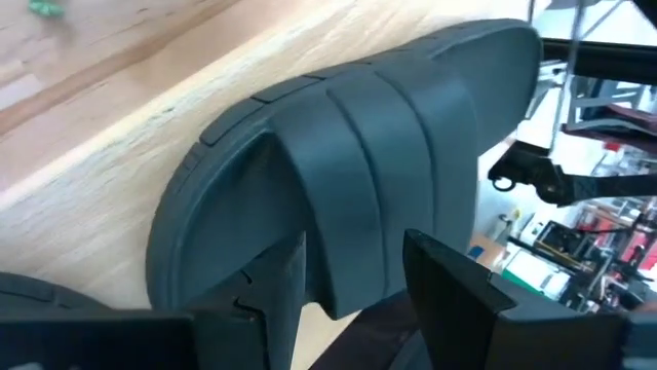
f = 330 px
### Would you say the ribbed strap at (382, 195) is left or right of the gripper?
right

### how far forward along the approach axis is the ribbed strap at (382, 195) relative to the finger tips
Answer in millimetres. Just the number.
26

